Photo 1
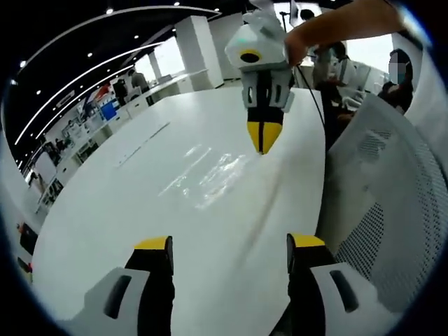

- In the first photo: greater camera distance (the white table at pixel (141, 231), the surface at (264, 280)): the white table at pixel (141, 231)
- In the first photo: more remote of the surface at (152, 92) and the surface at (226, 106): the surface at (152, 92)
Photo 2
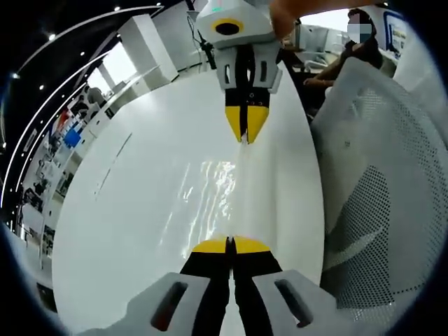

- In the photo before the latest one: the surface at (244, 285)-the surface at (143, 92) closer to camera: the surface at (244, 285)
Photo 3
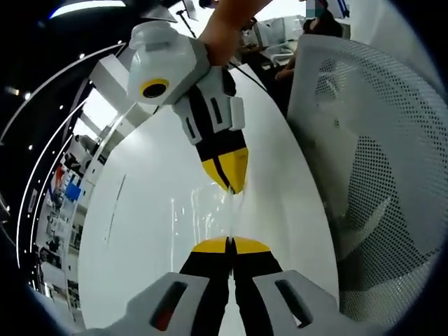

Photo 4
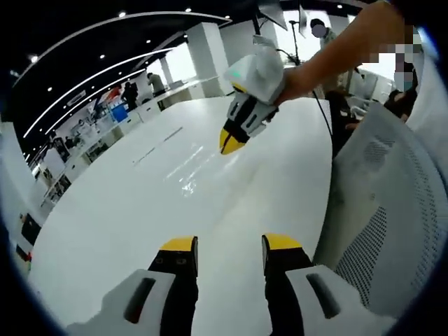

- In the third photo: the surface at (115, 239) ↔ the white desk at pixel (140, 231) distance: 0.155 m
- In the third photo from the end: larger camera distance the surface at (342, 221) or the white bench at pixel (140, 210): the white bench at pixel (140, 210)
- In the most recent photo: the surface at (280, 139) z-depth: 0.383 m
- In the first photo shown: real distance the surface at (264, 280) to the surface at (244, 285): 0.026 m
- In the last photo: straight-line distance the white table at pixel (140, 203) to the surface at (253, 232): 0.272 m
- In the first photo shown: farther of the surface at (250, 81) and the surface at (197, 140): the surface at (197, 140)
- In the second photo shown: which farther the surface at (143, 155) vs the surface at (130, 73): the surface at (130, 73)
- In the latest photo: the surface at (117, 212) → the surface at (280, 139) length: 0.483 m
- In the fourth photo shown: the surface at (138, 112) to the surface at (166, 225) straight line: 2.506 m
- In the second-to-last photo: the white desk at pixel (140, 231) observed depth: 0.282 m
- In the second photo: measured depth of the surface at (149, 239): 0.212 m
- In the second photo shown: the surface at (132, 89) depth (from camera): 2.233 m
